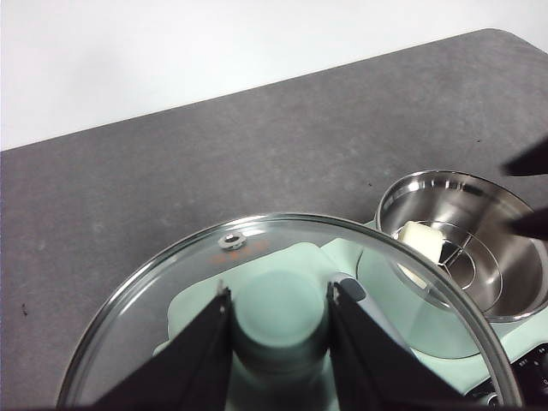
(1) Compare the depth of the spot at 244,45 and the table at 172,180; which is closer to the camera? Answer in JSON.
Solution: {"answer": "table at 172,180"}
(2) Depth estimate for the spot at 482,215, please. In inches, please. Round it. Answer in JSON.
Solution: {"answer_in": 16}
(3) Give the pixel coordinates of the lid. Answer in JSON.
Solution: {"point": [282, 318]}
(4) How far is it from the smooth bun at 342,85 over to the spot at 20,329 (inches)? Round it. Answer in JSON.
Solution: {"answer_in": null}
